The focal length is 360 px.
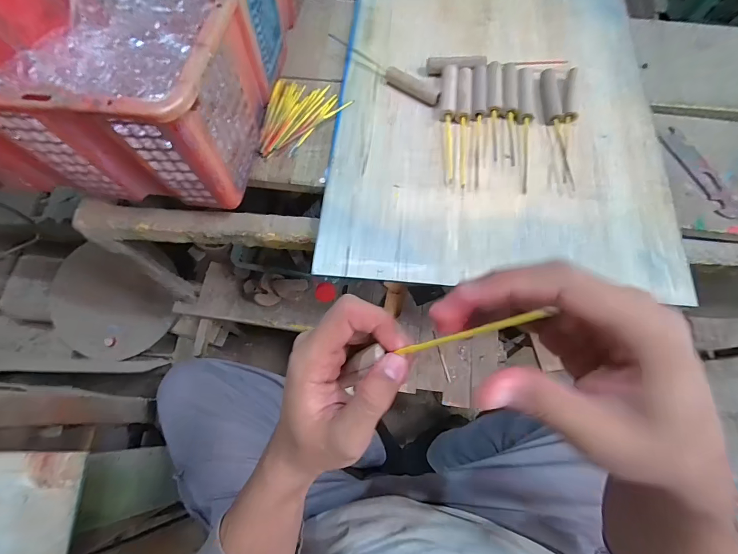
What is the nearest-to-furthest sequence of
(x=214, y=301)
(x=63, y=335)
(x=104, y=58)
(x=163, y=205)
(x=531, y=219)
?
1. (x=531, y=219)
2. (x=163, y=205)
3. (x=104, y=58)
4. (x=214, y=301)
5. (x=63, y=335)

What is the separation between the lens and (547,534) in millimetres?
418

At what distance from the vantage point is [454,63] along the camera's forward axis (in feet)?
1.58

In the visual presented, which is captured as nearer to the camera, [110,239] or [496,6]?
[110,239]

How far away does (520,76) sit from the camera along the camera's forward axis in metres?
0.47

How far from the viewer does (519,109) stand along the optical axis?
450 millimetres

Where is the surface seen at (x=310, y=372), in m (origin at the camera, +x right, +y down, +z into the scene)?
(-0.032, 0.054, 0.201)

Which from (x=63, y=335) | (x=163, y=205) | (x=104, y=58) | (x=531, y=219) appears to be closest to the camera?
(x=531, y=219)

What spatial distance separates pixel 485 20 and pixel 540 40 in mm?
87

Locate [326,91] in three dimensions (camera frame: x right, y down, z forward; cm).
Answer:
(-5.8, -25.5, 49.6)

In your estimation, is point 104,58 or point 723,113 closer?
point 723,113

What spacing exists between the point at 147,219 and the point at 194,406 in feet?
0.91

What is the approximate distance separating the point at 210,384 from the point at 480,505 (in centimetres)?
41.1

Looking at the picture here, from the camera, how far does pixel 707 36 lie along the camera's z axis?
51.7 cm

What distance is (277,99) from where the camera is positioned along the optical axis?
48.3cm

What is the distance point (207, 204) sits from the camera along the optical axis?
16.61 inches

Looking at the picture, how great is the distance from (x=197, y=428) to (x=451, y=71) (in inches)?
24.02

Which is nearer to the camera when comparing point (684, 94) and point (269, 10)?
point (269, 10)

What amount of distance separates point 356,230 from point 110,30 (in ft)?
1.64

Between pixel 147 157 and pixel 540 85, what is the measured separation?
0.47 metres

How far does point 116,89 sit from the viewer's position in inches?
18.97

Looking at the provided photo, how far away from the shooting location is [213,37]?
0.29m

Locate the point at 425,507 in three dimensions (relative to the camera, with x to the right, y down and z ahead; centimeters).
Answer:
(6.4, 26.2, 41.0)
